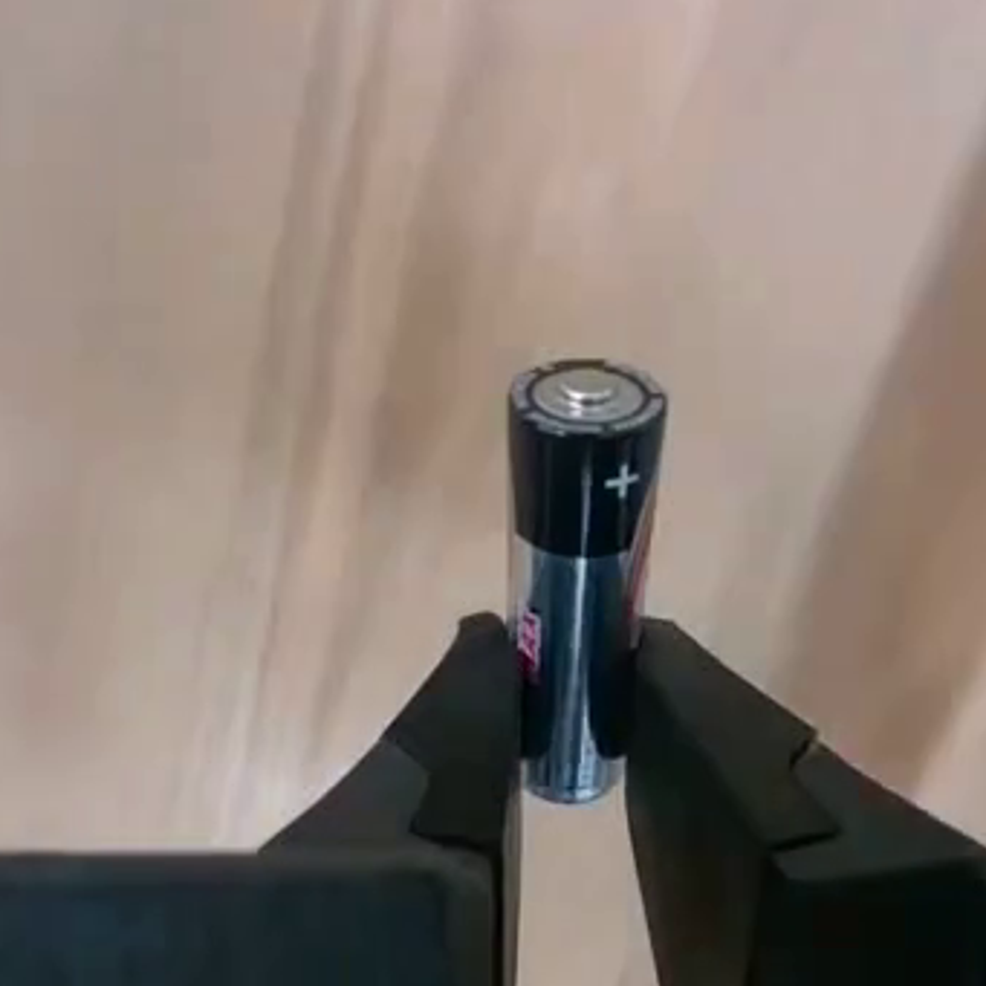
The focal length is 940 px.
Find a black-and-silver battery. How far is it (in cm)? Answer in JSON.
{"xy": [588, 409], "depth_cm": 8.0}
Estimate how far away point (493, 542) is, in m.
0.138
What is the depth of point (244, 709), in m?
0.141
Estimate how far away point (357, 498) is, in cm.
13.1
